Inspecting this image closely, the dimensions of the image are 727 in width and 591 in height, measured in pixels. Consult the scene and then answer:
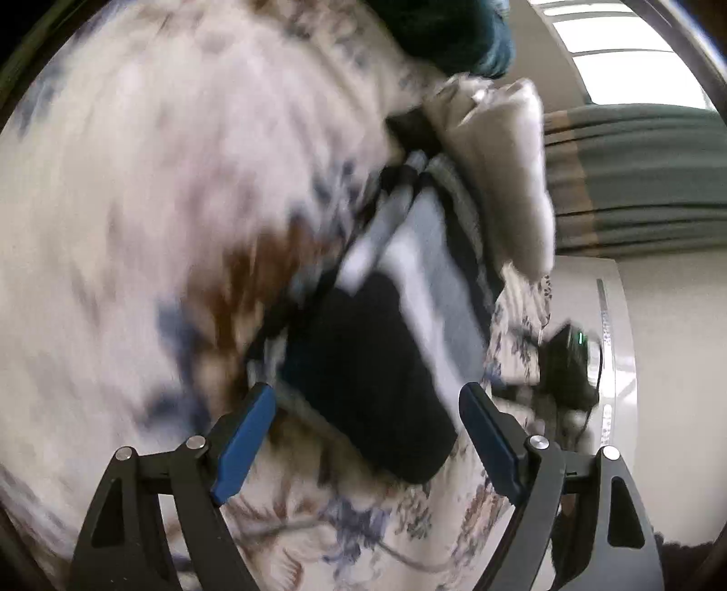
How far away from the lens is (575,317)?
117.8 cm

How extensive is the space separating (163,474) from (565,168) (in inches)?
67.50

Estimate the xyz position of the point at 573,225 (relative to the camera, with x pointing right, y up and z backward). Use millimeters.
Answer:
(1229, 485, -1256)

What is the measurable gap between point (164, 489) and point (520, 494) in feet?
0.333

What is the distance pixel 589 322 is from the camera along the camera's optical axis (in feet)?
3.655

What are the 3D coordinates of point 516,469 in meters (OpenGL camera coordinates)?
(0.044, -0.047, -0.063)

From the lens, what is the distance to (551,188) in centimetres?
119.8

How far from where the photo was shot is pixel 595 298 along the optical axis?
3.922ft

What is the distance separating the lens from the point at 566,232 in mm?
1305

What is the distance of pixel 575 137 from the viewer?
3.045 feet

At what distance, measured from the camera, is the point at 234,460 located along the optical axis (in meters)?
0.070

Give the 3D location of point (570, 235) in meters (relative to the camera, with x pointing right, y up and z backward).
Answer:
(1.236, 0.436, -1.298)

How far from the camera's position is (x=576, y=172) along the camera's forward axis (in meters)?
1.041

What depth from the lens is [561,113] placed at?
0.914 metres
